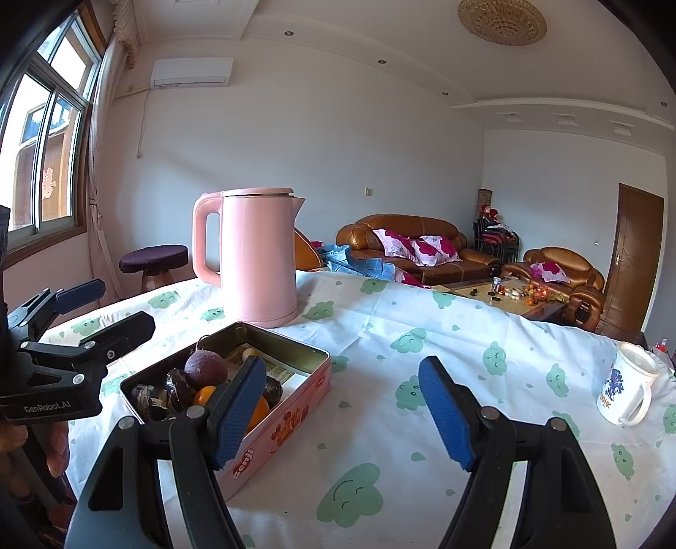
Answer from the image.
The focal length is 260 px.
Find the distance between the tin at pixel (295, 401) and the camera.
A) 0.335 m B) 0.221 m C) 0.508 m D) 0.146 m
B

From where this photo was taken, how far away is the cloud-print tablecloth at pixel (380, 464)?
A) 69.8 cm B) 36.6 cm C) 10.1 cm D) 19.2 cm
D

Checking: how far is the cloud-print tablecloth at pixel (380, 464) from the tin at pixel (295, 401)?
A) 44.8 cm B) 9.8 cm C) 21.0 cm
B

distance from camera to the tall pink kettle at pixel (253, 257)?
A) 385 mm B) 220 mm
A

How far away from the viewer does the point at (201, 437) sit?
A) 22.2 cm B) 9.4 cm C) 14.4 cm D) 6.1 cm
D

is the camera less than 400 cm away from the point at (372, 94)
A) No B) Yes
B

